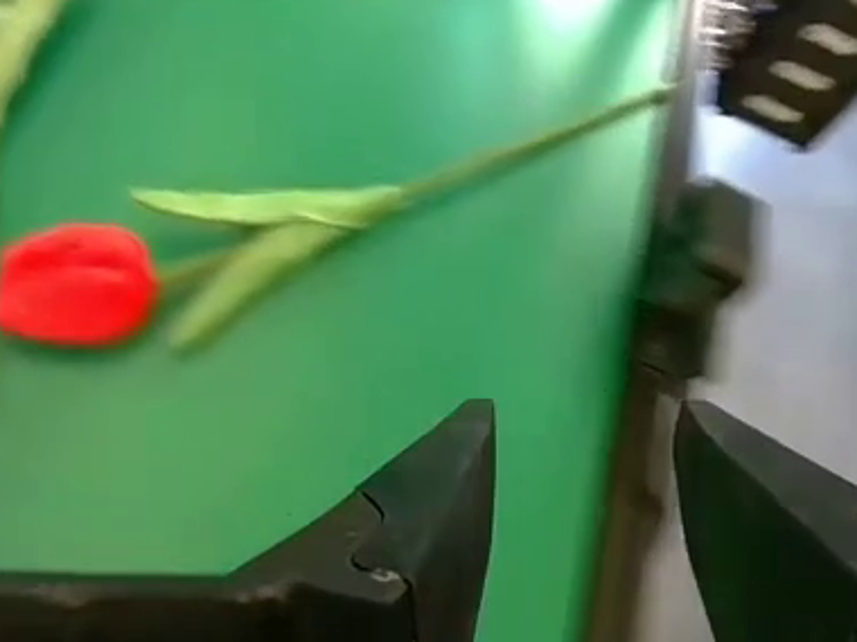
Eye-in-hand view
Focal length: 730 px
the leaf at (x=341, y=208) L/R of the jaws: left
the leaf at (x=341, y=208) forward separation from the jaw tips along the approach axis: 17.6 cm
